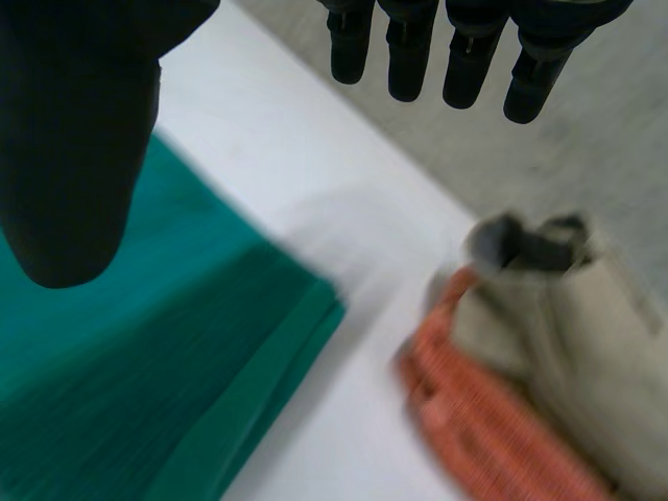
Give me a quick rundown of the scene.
A white tabletop runs diagonally through the view, with a folded cloth on one side and a bunched-up pile of fabric-like items on the other. Black gripper fingers reach in from the top, and a plain grey floor shows past the table. The image is quite blurry.

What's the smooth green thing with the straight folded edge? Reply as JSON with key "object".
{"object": "folded cloth"}

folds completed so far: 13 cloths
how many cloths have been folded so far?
13 cloths have been folded so far.

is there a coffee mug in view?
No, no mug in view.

In this picture, how far from the camera is point [381, 402], in centimeters? Reply in plain English.
Looking through the camera, point [381, 402] is about 24.7 cm away.

